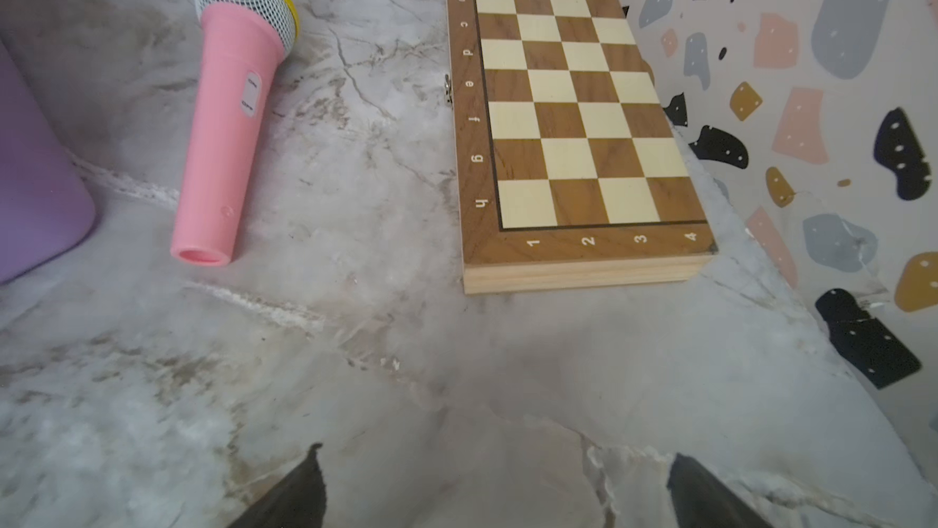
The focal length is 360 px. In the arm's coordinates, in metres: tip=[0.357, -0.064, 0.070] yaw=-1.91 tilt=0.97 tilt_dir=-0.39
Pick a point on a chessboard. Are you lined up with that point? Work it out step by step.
Chessboard: at (582, 209)
Spot straight below the gripper: (489, 480)
Error right in the picture ≈ 0.040 m
Error up in the picture ≈ 0.106 m
Picture right, in the arm's axes = (cos(yaw), sin(yaw)) = (cos(-1.91), sin(-1.91)) = (-0.333, -0.943)
Picture up, in the arm's axes = (-sin(yaw), cos(yaw)) = (0.943, -0.333)
Move = error right × picture right + error up × picture up = 0.040 × (-0.333, -0.943) + 0.106 × (0.943, -0.333) = (0.087, -0.073) m
New position = tip + move = (0.357, -0.064) + (0.087, -0.073) = (0.444, -0.137) m
Length of the move = √(0.087² + (-0.073)²) = 0.114 m
Lined up (within 0.02 m)? 0.114 ≥ 0.02, so no
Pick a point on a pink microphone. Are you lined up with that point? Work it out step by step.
Pink microphone: at (248, 14)
Spot straight below the gripper: (489, 480)
Error right in the picture ≈ -0.141 m
Error up in the picture ≈ 0.207 m
Picture right, in the arm's axes = (cos(yaw), sin(yaw)) = (cos(-1.91), sin(-1.91)) = (-0.333, -0.943)
Picture up, in the arm's axes = (-sin(yaw), cos(yaw)) = (0.943, -0.333)
Move = error right × picture right + error up × picture up = -0.141 × (-0.333, -0.943) + 0.207 × (0.943, -0.333) = (0.242, 0.064) m
New position = tip + move = (0.357, -0.064) + (0.242, 0.064) = (0.599, 0.000) m
Length of the move = √(0.242² + 0.064²) = 0.250 m
Lined up (within 0.02 m)? 0.250 ≥ 0.02, so no
